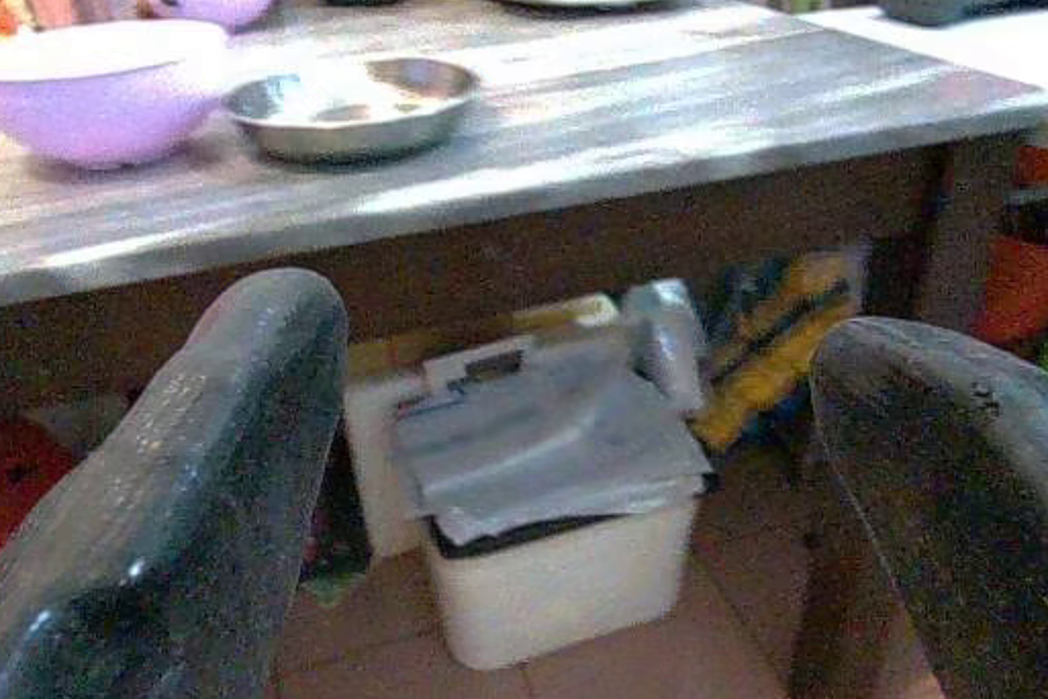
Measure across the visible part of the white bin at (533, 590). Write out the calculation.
Physical span ≈ 29.7 cm
Opposite edges: (440, 601), (682, 573)
Span in the image = √((682 - 440)² + (601 - 573)²) = 244 px
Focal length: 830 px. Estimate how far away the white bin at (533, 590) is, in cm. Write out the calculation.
Distance from the camera = focal length × physical span / span in the image = 830 × 29.7 / 244 = 101.0 cm
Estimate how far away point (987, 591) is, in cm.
7.1
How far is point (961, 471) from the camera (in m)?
0.07
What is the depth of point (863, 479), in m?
0.09
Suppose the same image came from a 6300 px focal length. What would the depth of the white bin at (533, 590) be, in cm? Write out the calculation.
Distance from the camera = focal length × physical span / span in the image = 6300 × 29.7 / 244 = 766.8 cm
